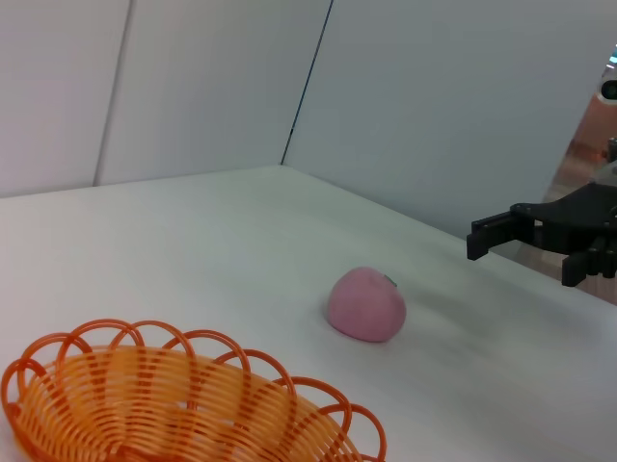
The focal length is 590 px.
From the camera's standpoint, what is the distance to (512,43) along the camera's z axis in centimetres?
80.1

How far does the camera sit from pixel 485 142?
839 mm

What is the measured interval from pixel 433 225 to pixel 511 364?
405mm

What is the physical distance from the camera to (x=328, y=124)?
3.031 ft

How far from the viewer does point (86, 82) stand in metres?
0.536

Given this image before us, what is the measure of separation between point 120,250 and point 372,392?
0.230 m

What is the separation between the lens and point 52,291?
0.392 metres

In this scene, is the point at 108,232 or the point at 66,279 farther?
the point at 108,232

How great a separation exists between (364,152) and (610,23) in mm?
363

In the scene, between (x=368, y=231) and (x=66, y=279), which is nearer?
(x=66, y=279)

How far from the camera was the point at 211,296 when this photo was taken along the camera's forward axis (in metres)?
0.450

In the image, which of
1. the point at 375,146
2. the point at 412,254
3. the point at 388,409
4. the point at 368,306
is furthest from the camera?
the point at 375,146

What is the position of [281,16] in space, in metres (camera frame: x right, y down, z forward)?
(-0.027, -0.287, 0.780)

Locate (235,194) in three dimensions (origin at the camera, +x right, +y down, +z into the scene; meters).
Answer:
(-0.082, -0.048, 0.722)

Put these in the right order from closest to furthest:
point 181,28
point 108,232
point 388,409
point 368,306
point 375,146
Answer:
1. point 388,409
2. point 368,306
3. point 108,232
4. point 181,28
5. point 375,146

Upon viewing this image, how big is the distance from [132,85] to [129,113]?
2.9cm

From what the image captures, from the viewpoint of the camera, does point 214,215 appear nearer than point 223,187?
Yes

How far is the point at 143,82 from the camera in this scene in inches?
23.60

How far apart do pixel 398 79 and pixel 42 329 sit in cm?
66.2

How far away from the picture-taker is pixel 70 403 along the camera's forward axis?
0.274 metres

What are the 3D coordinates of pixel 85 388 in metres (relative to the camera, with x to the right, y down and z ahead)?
(-0.104, 0.075, 0.285)

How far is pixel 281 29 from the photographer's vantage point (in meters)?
0.792

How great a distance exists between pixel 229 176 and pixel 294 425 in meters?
0.525
